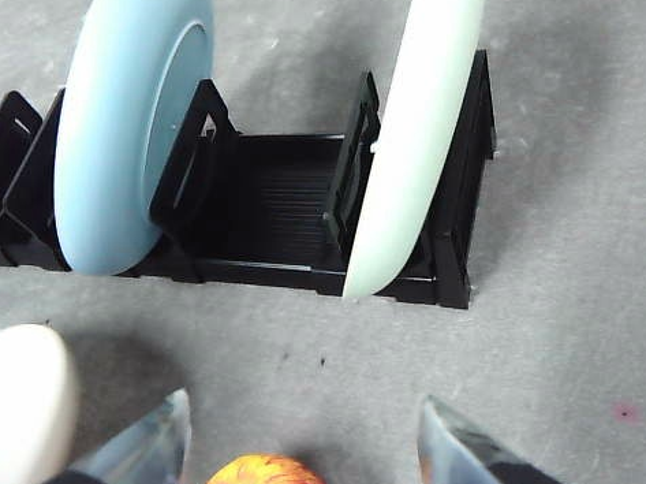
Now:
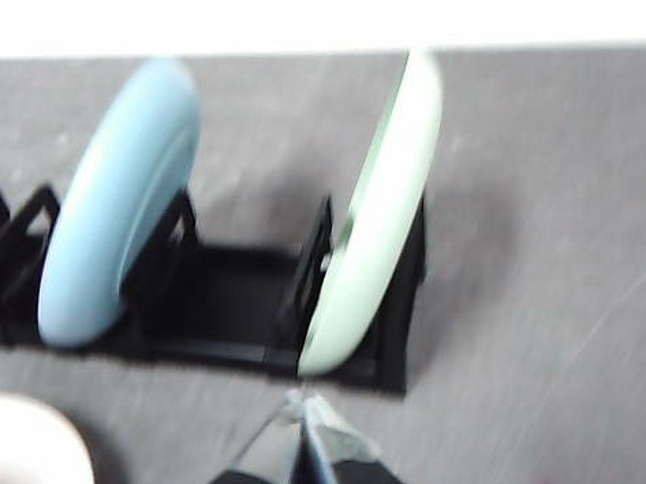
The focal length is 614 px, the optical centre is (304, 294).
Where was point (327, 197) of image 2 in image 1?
[367, 73]
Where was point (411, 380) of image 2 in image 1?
[476, 285]
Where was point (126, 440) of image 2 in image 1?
[183, 362]
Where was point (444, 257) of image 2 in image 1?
[517, 123]
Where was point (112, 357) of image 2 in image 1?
[162, 276]
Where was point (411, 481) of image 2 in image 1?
[473, 402]
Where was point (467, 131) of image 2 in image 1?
out of view
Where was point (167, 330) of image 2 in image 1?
[211, 242]
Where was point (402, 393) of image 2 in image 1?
[463, 303]
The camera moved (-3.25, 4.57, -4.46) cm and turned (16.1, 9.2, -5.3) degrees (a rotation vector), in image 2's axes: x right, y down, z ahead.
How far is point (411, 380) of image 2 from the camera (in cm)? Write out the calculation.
Same point in image 1: (476, 285)
Lens distortion: small
With the camera's turn undone = (476, 285) rotated by (-16.1, -9.2, 5.3) degrees = (370, 471)
Parallax in y = 471 − 380 = 91 px
Pixels from centre = 471 − 294 = 177 px
Depth = (focal length × move down − pixels from centre × move ahead) ÷ parallax = (614 × 4.57 − 177 × (-4.46)) ÷ 91 = (2805.98 − (-789.42)) ÷ 91 = 3595.4 ÷ 91 = 39.5 cm
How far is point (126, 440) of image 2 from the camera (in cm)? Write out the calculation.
Same point in image 1: (183, 362)
Lens distortion: small
With the camera's turn undone = (183, 362) rotated by (-16.1, -9.2, 5.3) degrees = (47, 537)
Parallax in y = 537 − 440 = 97 px
Pixels from centre = 537 − 294 = 243 px
Depth = (focal length × move down − pixels from centre × move ahead) ÷ parallax = (614 × 4.57 − 243 × (-4.46)) ÷ 97 = (2805.98 − (-1083.78)) ÷ 97 = 3889.76 ÷ 97 = 40.1 cm
